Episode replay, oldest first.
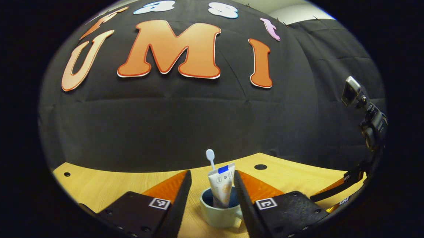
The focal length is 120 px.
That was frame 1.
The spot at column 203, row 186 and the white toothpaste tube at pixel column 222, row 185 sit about 10.6 in from each other.
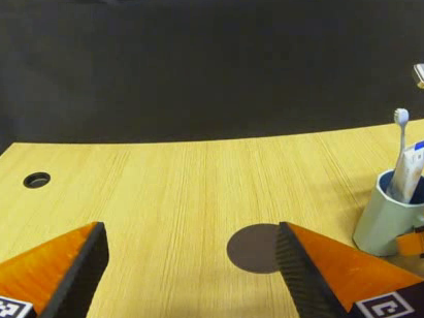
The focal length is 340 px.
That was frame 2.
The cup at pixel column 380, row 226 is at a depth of 13.7 in.
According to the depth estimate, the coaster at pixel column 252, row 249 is 16.7 in from the camera.
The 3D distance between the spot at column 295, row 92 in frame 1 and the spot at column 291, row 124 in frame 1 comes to 10.6 in.
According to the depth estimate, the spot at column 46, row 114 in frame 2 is 23.3 in from the camera.
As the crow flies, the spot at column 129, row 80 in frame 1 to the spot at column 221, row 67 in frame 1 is 14.1 in.
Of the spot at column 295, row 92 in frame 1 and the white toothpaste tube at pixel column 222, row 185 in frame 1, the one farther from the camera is the spot at column 295, row 92 in frame 1.
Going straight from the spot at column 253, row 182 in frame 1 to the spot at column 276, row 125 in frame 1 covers 25.9 in.
